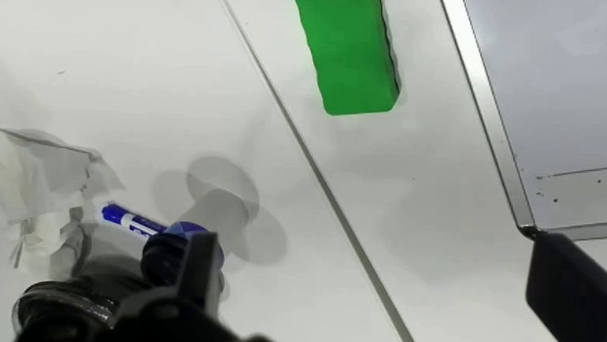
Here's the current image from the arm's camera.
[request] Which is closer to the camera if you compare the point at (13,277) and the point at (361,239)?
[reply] The point at (361,239)
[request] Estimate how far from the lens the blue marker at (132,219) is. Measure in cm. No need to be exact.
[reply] Around 63 centimetres
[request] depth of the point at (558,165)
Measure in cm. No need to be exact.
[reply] Around 42 centimetres
